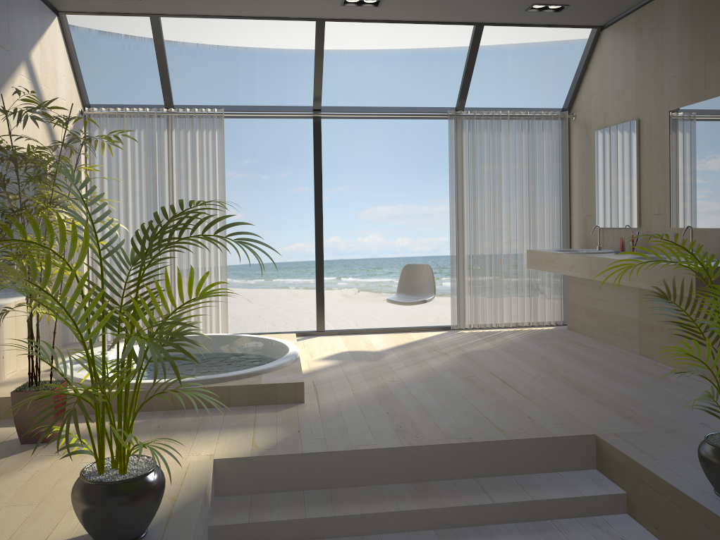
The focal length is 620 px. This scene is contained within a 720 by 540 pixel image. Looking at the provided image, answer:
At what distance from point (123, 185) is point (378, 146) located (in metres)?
11.1

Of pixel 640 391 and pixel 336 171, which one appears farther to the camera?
pixel 336 171

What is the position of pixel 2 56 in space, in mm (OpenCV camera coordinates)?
(-2230, -1334, 3821)

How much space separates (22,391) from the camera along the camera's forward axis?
10.1ft

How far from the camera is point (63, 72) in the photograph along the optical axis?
4927mm

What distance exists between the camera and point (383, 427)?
327 cm

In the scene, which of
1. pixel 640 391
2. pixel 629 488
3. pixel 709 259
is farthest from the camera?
pixel 640 391

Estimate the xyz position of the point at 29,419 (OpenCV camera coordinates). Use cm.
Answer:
(-160, 72, 308)

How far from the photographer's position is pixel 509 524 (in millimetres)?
2786

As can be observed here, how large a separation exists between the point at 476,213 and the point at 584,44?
11.5 m

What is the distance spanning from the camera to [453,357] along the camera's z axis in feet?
16.0

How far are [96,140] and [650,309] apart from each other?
13.0 feet

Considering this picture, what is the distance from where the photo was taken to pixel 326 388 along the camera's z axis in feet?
13.3

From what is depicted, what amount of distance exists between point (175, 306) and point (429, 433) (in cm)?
162

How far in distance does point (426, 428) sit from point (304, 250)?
13051mm

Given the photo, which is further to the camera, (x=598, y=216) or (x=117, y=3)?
(x=598, y=216)

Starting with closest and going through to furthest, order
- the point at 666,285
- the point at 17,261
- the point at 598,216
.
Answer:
the point at 17,261 → the point at 666,285 → the point at 598,216

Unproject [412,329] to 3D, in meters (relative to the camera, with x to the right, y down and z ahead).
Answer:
(0.51, 0.57, 6.03)

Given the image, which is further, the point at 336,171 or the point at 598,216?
the point at 336,171

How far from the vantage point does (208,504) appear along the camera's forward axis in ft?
8.70

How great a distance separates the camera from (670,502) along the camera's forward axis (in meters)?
2.54

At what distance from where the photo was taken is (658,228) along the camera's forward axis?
15.6ft

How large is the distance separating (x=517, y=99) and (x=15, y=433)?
14.6m
